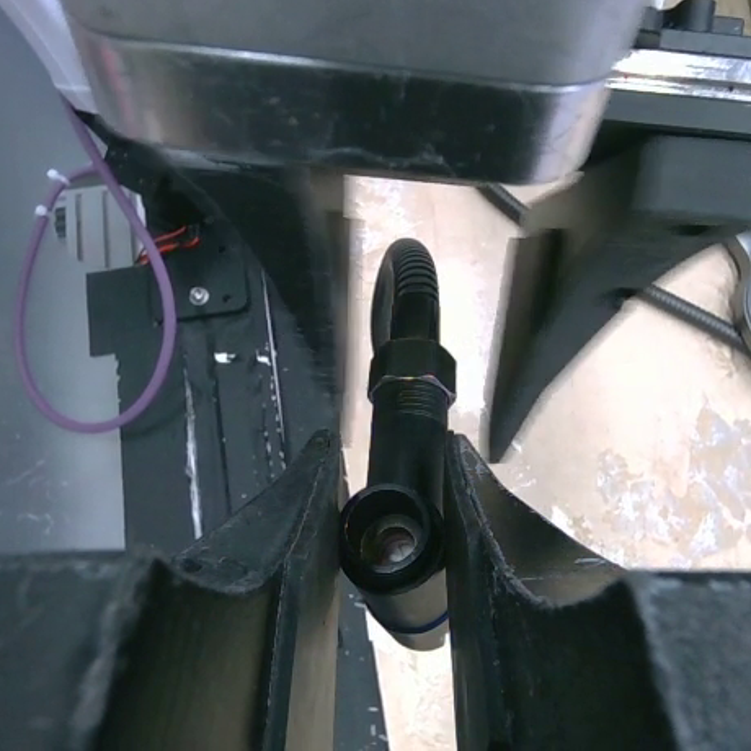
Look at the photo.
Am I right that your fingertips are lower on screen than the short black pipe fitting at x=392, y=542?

No.

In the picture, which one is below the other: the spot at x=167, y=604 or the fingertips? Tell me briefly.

The spot at x=167, y=604 appears below the fingertips in the picture.

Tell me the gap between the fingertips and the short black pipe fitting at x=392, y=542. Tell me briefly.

Measured from the fingertips, the short black pipe fitting at x=392, y=542 is 0.9 in away.

